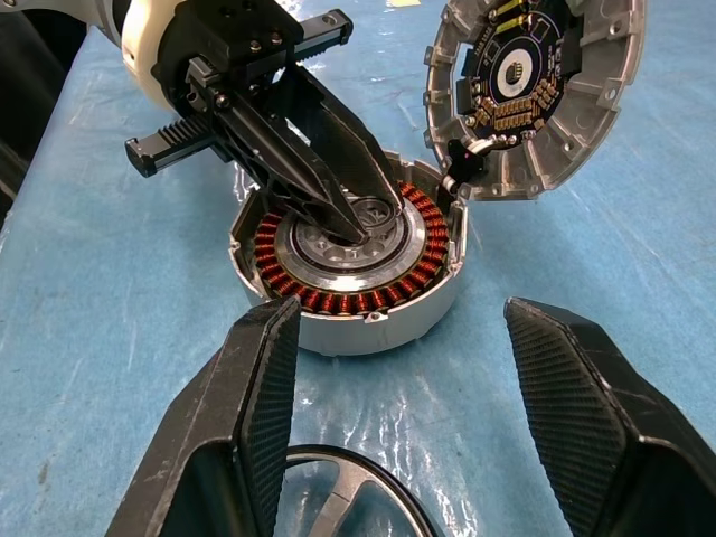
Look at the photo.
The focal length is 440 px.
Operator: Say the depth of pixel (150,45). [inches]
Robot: About 6.2in.
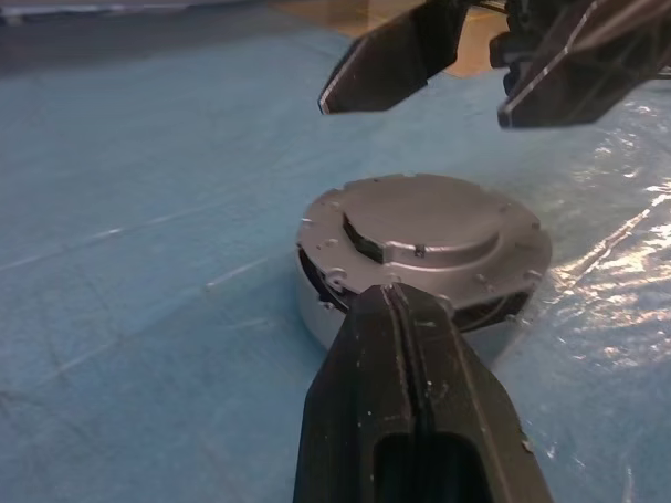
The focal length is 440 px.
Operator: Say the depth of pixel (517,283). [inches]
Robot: About 5.5in.
